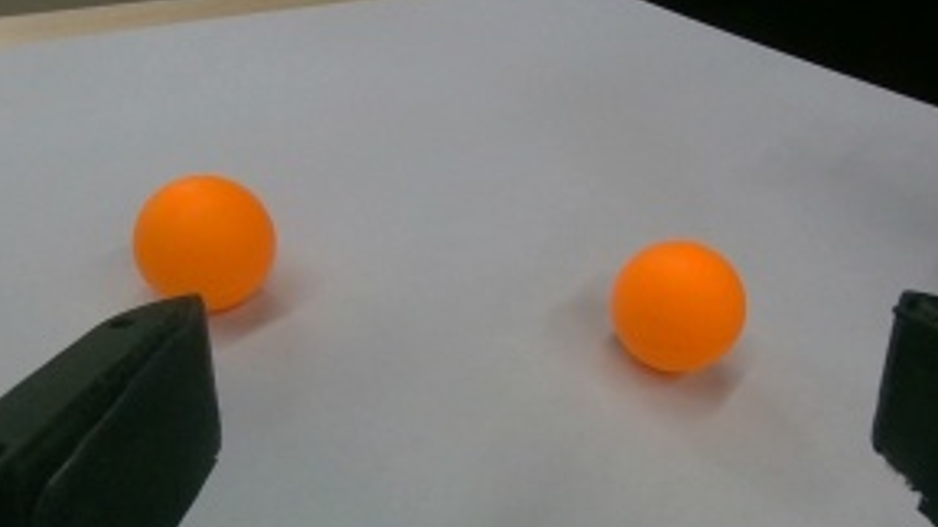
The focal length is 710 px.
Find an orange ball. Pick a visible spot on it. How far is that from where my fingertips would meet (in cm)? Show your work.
Where the fingertips would meet: at (536, 317), depth ≈ 11.2 cm
Orange ball: at (206, 232), depth ≈ 19.3 cm
Ahead = object depth - fingertip depth = 19.3 - 11.2 = 8.1 cm
Right of the fingertips ≈ -8.3 cm
Down from the fingertips ≈ -1.8 cm
Straight-line distance = sqrt(ahead^2 + right^2 + down^2) = sqrt(8.1^2 + (-8.3)^2 + (-1.8)^2) = 11.7 cm
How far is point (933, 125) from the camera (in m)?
0.43
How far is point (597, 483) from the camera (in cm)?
18.2
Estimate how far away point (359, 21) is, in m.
0.43
